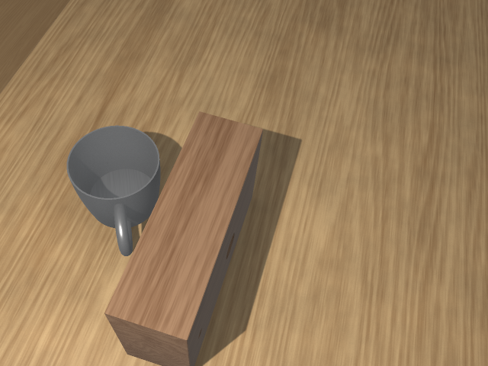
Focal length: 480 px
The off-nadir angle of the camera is 33°.
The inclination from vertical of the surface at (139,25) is 90°.
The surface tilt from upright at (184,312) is 90°.
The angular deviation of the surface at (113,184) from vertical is 90°.
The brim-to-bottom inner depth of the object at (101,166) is 6 cm.
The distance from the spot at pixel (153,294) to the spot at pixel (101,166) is 20 cm.
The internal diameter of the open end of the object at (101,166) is 8 cm.
